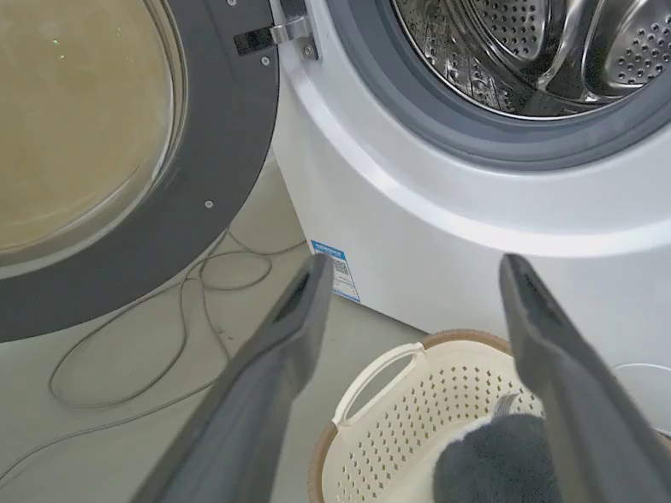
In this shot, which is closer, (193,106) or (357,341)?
(193,106)

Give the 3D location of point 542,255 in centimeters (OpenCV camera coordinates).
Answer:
(19.2, 0.4, 36.6)

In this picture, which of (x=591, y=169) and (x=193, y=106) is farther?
(x=193, y=106)

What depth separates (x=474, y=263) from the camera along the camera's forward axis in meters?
0.436

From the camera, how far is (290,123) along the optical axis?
0.507 meters

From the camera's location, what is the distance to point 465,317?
20.05 inches

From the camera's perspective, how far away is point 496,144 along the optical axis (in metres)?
0.356

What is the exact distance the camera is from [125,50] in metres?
0.371

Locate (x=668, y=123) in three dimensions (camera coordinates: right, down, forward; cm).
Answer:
(22.9, -8.9, 25.2)

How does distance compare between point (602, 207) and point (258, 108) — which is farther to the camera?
point (258, 108)

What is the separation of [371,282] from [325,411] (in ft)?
0.602

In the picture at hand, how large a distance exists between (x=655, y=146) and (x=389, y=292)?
0.381m

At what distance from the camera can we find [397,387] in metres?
0.429

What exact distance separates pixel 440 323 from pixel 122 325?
23.40 inches

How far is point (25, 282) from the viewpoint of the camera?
41.1 cm

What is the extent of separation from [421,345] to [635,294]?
0.675 ft

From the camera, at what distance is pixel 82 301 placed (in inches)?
17.49

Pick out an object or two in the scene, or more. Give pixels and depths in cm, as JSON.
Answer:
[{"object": "steel drum", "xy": [546, 23], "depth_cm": 57.8}]
